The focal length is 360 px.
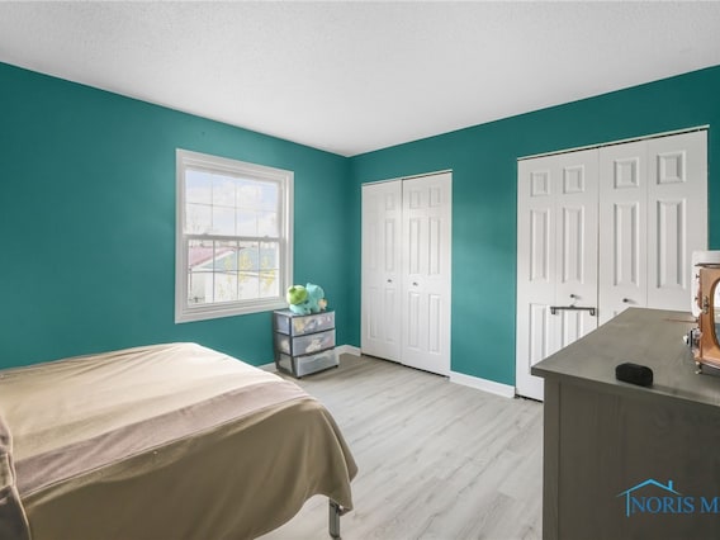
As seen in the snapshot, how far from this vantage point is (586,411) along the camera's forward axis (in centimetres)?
81

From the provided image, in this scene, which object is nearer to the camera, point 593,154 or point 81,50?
point 81,50

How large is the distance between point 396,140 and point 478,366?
2.56 meters

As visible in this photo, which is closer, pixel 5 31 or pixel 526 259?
pixel 5 31

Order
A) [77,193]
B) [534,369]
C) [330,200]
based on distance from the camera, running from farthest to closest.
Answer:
[330,200], [77,193], [534,369]

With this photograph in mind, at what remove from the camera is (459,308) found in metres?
3.68

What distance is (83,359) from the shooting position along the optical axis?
215cm

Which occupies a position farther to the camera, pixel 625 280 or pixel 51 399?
pixel 625 280

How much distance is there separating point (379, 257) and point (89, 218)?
2877mm

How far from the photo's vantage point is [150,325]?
3.01 metres

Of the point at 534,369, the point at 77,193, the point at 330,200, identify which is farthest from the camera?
the point at 330,200

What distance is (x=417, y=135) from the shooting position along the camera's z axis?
12.5 feet

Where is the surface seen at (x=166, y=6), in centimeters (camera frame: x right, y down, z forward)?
(-99, -134, 181)

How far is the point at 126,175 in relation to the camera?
2.85 metres

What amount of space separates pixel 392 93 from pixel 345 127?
868 mm

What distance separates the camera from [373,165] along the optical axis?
442 centimetres

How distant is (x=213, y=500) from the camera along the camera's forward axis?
4.11 feet

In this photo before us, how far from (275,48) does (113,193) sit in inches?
68.0

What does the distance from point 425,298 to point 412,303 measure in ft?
0.59

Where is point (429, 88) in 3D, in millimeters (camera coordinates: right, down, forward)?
(522, -1375, 2709)

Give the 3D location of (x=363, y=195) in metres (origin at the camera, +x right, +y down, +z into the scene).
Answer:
(0.04, -0.94, 4.53)

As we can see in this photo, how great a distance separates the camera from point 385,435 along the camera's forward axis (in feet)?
8.45

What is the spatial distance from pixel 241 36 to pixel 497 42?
1.50 metres
